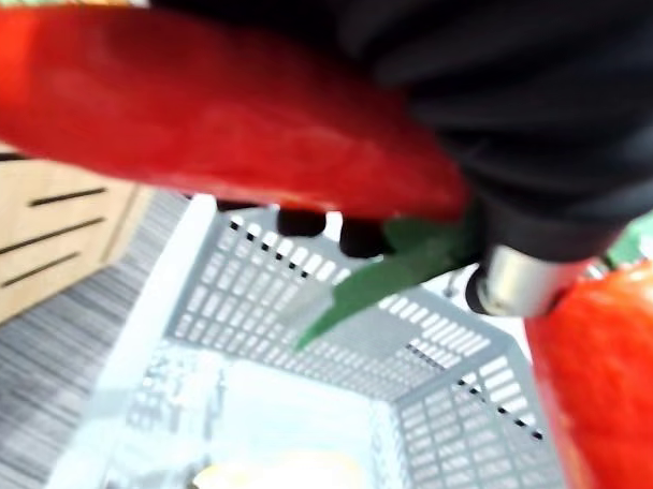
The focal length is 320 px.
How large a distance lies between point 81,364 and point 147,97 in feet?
2.47

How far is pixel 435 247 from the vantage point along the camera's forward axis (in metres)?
0.14

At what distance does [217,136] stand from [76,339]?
2.574 feet

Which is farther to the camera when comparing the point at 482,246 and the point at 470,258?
the point at 470,258

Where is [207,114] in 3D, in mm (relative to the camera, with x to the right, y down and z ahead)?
(-23, -26, 66)

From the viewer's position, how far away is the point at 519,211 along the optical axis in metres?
0.06

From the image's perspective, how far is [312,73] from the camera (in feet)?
0.22

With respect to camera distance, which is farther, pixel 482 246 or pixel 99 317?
pixel 99 317

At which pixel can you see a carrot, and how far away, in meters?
(203, 106), 0.065 meters

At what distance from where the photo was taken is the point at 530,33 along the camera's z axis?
0.133 feet

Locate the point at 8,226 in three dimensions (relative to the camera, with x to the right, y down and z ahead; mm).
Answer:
(-366, -20, 387)

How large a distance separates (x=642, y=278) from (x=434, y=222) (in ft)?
0.22

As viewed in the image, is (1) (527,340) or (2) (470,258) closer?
(1) (527,340)

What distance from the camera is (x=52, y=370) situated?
1.912 ft

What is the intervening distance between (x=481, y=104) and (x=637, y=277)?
66 mm

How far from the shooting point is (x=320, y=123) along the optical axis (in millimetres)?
70

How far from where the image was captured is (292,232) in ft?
0.53

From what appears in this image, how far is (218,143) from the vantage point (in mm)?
70
